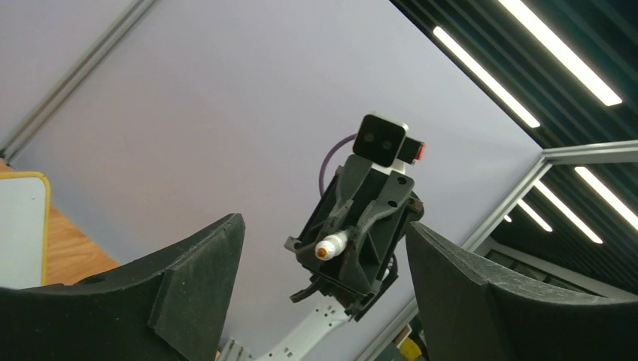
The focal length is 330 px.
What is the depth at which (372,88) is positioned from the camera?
0.84 meters

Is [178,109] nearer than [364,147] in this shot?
No

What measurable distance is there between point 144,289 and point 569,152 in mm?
928

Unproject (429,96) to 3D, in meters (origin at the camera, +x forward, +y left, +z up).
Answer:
(0.843, -0.272, 0.227)

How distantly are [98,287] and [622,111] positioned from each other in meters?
2.68

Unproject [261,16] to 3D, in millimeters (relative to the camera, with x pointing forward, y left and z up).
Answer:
(826, 162, 428)

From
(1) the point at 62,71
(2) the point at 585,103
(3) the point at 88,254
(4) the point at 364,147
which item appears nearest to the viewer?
(4) the point at 364,147

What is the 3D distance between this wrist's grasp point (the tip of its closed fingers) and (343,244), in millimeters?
43

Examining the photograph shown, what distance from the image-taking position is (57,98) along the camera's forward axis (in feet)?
2.60

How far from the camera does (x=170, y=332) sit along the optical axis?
8.1cm

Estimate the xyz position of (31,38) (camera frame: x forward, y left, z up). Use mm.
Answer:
(664, 605, 300)

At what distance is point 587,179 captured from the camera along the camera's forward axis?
2771 mm

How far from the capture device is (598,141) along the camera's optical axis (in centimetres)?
227.7

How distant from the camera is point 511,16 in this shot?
6.704ft

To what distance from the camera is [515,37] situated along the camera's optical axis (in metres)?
2.15

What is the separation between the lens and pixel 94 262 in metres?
0.69

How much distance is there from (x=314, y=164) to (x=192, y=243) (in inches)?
28.89

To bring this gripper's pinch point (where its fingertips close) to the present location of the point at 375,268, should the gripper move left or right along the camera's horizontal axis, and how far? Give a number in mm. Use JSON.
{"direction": "right", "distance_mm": 37}

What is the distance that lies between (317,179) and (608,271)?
4.47m

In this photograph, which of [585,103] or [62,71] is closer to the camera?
[62,71]

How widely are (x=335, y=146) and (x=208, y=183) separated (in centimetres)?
33.8

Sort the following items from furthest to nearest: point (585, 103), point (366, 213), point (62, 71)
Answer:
1. point (585, 103)
2. point (62, 71)
3. point (366, 213)

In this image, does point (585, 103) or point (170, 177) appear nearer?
point (170, 177)

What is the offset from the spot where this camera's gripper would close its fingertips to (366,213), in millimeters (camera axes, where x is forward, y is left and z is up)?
(69, -28, -1)

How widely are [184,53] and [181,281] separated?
2.879 ft

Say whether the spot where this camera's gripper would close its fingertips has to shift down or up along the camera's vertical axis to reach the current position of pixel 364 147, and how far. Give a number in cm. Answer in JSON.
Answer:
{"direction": "up", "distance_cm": 5.3}

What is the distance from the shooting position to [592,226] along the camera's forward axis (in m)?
3.26
